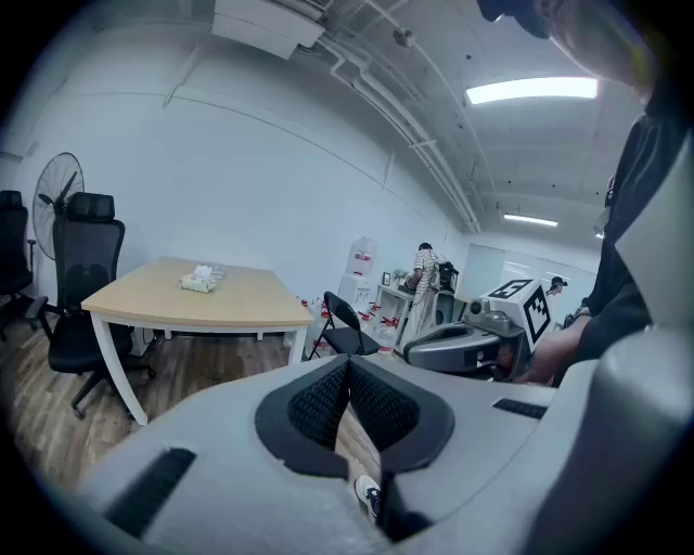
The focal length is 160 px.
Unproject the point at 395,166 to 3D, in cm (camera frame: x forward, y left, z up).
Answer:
(222.3, -74.0, 168.8)

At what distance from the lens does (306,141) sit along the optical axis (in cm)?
141.1

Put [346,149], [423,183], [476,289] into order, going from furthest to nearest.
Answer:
1. [476,289]
2. [423,183]
3. [346,149]

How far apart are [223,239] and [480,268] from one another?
5.651 metres

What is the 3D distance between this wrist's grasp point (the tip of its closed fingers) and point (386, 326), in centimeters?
183.2

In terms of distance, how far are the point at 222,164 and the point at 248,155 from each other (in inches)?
9.65

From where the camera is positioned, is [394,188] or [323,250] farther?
[394,188]

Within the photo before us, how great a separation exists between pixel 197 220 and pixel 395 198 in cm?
249.4

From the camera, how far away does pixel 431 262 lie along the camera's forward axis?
5.664ft

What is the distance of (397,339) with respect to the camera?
6.812 ft

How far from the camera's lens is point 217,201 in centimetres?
110.5

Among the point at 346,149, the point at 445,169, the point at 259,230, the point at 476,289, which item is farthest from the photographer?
the point at 476,289

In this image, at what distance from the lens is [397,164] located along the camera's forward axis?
223.9 centimetres

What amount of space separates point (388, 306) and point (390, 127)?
2.940 metres

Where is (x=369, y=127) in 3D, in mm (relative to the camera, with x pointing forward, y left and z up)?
(1794, -298, 2033)

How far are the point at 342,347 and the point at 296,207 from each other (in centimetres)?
137.0

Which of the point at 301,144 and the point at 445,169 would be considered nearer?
the point at 301,144

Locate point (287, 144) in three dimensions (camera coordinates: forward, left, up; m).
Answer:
(1.318, 0.590, 1.291)

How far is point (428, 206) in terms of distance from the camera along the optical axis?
9.812 feet

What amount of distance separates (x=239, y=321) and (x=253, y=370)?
3.046ft

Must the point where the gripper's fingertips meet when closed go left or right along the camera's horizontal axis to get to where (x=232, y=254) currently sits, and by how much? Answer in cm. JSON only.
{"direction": "left", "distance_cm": 103.5}

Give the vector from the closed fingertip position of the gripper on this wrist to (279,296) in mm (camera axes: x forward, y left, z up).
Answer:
(828, 418, -77)

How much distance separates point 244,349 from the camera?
4.384ft

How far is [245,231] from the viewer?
1.310 metres

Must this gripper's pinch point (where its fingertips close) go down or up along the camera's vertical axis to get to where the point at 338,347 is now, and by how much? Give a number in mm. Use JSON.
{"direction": "down", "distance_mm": 507}

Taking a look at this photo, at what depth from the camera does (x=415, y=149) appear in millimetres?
1887

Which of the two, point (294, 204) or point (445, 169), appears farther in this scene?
point (445, 169)
